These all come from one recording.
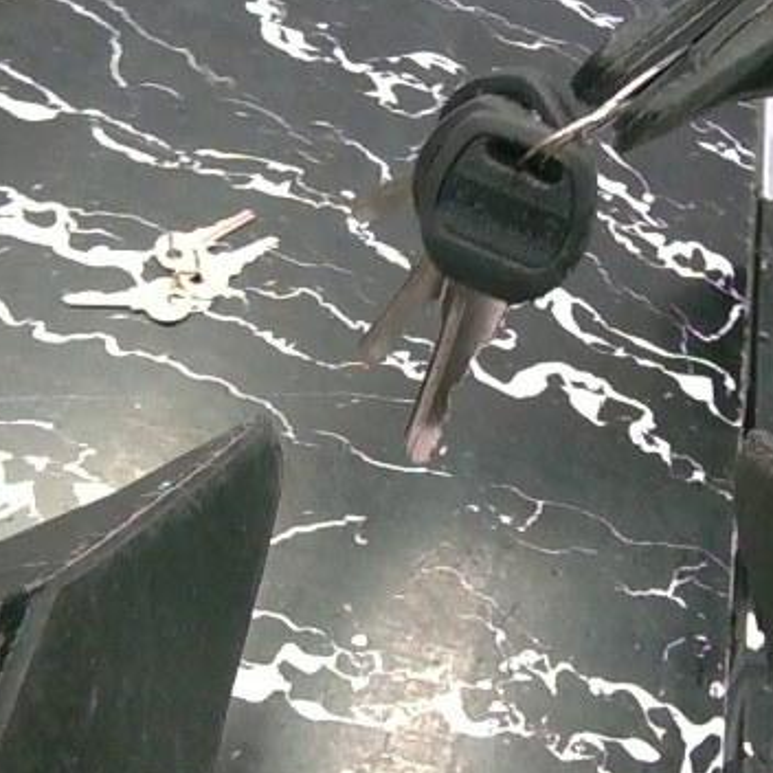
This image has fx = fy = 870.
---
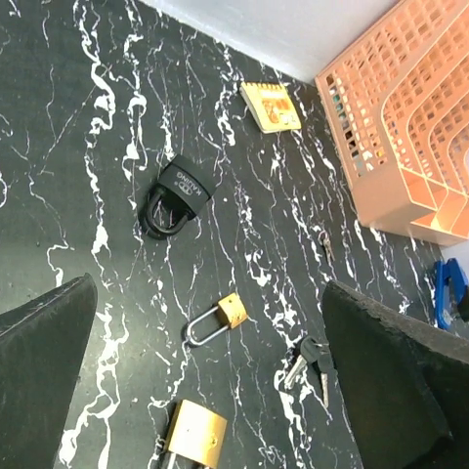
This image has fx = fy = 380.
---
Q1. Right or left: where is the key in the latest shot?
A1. Right

